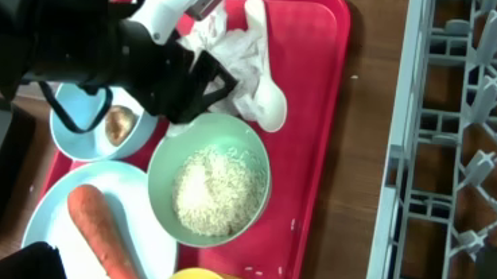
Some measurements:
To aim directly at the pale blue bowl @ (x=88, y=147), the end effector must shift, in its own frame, down.
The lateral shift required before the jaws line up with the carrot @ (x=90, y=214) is 0.17 metres to the left.
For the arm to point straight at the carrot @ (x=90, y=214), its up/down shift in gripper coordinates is 0.20 metres down.
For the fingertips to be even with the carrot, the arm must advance 0.27 metres.
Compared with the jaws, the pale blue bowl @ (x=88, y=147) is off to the left.
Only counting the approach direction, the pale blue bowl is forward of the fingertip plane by 0.32 metres.
